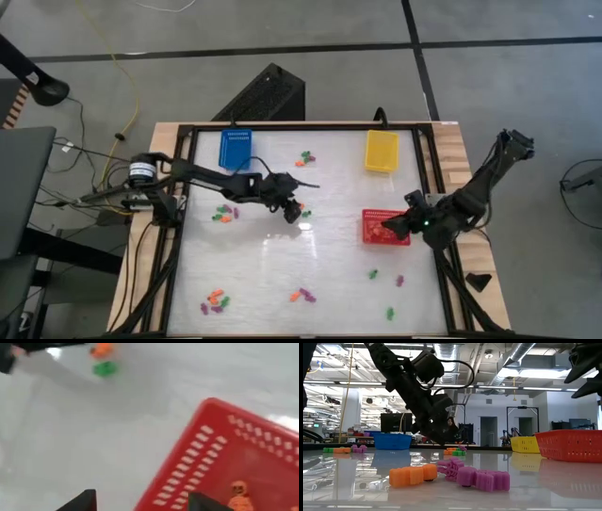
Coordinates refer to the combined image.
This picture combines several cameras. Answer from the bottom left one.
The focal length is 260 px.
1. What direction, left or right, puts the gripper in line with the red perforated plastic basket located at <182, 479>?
right
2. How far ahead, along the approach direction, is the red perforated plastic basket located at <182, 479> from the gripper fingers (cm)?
9.6
